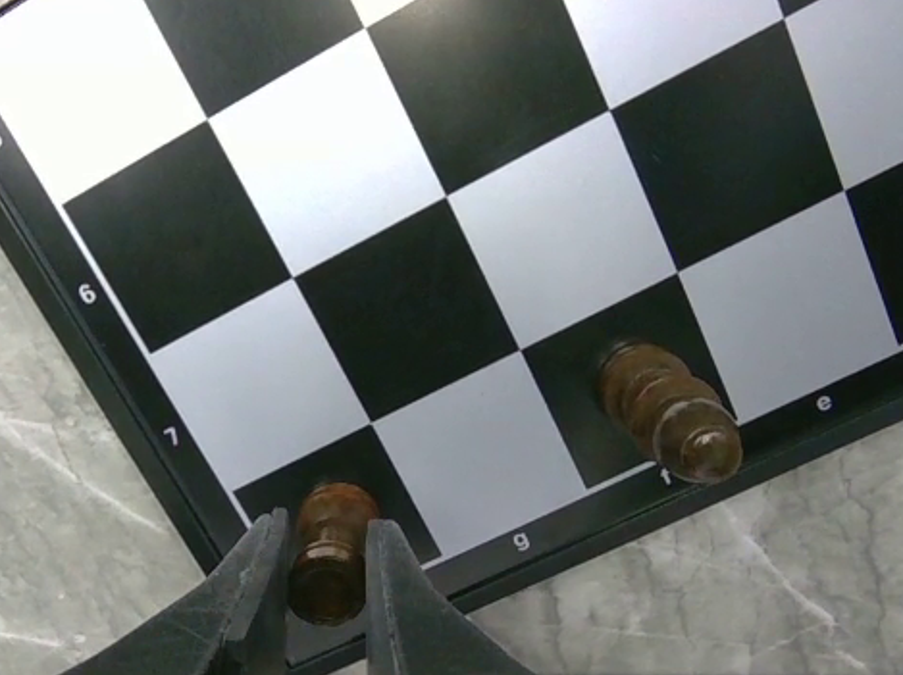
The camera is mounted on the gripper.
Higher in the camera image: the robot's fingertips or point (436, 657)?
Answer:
the robot's fingertips
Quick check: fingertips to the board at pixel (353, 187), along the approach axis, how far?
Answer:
~4.9 centimetres
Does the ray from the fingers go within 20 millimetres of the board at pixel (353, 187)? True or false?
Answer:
false
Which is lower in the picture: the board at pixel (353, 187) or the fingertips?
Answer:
the fingertips
